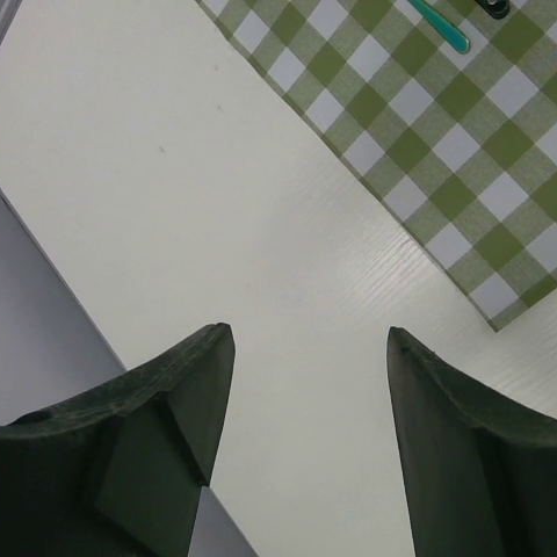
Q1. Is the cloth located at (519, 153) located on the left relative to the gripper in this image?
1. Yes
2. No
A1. 2

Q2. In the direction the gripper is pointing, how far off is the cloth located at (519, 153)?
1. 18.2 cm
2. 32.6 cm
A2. 1

